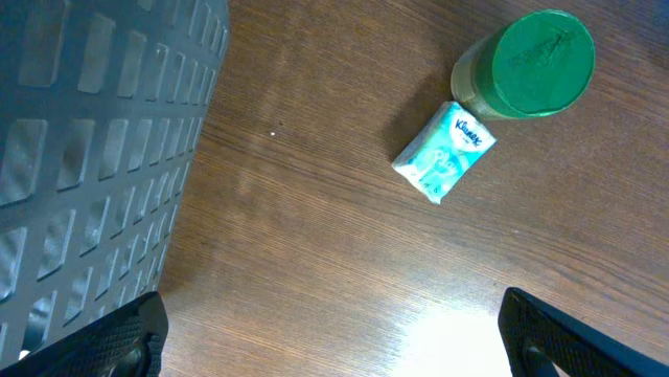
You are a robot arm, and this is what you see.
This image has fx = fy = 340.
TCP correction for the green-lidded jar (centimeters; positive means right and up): [+12, +4]
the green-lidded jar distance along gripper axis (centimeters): 16
